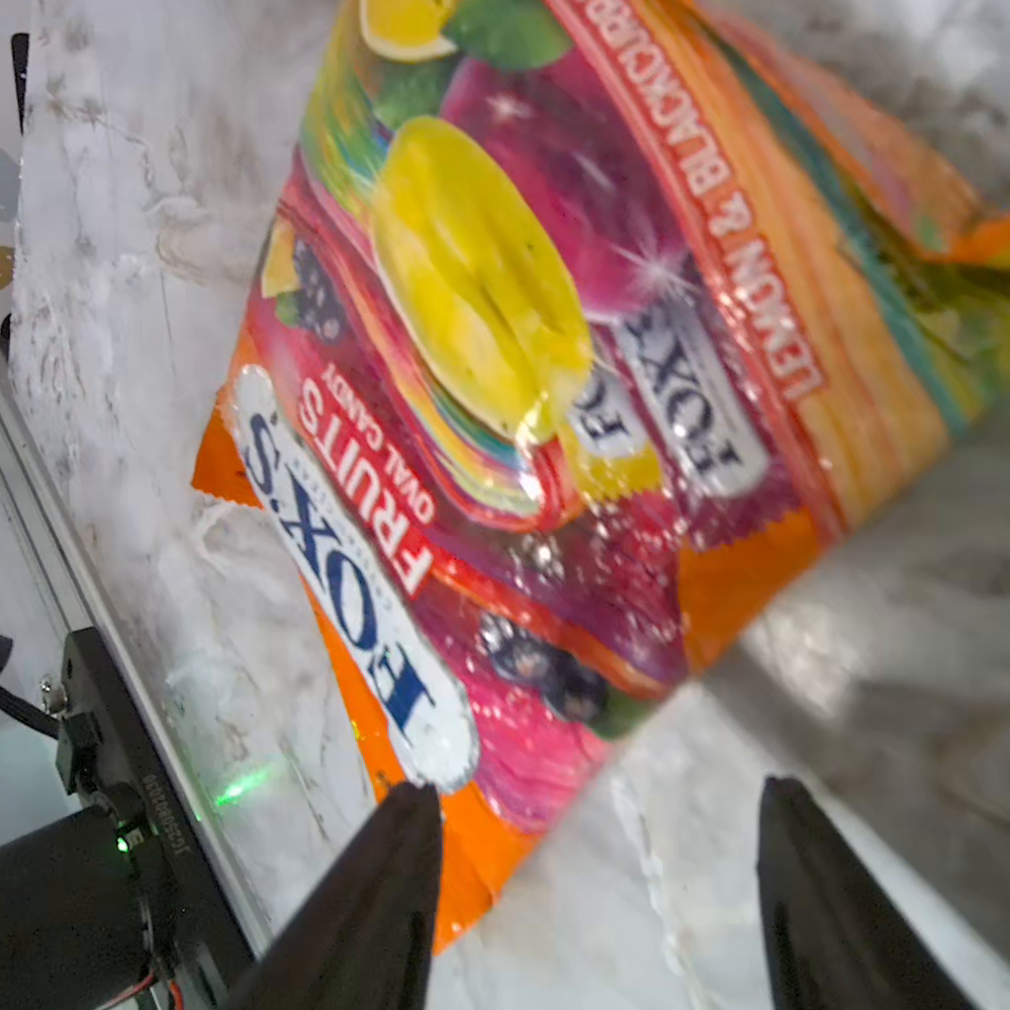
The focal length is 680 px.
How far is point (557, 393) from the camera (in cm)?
10.0
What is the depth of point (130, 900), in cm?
24.3
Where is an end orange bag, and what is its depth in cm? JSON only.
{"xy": [637, 310], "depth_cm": 9.1}
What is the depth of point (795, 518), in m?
0.088
